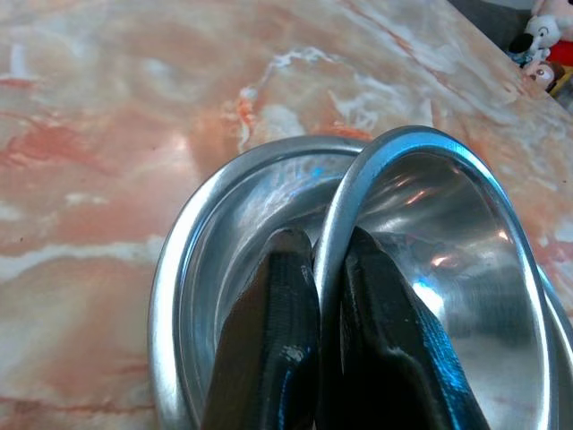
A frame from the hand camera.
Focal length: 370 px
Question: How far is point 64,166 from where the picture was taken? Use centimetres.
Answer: Seen from the camera, point 64,166 lies at a depth of 17.8 cm.

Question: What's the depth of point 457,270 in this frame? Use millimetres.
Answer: Point 457,270 lies at roughly 157 mm from the camera.

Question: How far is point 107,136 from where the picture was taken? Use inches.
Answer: The estimated depth of point 107,136 from the camera is 7.7 in.

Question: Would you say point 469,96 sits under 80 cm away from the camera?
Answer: Yes

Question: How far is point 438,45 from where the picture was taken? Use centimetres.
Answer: Looking through the camera, point 438,45 is about 42.5 cm away.

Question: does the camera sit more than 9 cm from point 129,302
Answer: Yes

